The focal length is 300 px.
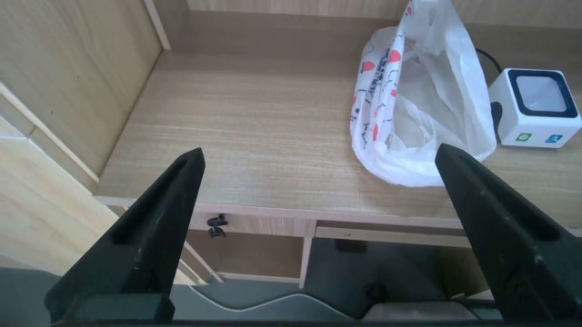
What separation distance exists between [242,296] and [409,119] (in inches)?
30.22

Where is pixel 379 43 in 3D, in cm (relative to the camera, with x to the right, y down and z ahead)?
(15.0, -21.5, 51.3)

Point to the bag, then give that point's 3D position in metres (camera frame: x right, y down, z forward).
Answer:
(418, 101), at (0.209, -0.111, 0.494)

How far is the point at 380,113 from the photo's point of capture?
40.2cm

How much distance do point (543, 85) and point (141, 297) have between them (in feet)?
1.912

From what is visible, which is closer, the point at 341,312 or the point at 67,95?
the point at 67,95

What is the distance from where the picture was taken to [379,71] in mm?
462

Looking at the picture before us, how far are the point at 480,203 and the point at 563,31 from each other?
0.809m

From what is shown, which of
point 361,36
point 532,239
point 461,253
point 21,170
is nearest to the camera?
point 532,239

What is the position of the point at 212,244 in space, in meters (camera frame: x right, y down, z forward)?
(-0.221, 0.212, 0.843)

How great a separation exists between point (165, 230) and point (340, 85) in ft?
1.587

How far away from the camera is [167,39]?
55.5 centimetres

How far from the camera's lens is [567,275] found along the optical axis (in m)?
0.068

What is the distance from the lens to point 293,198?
0.403 meters

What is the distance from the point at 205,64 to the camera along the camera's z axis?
54.9 cm

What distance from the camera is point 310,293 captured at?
0.969 meters

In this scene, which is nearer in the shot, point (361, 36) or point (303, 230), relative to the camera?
point (303, 230)

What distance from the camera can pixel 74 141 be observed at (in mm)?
372
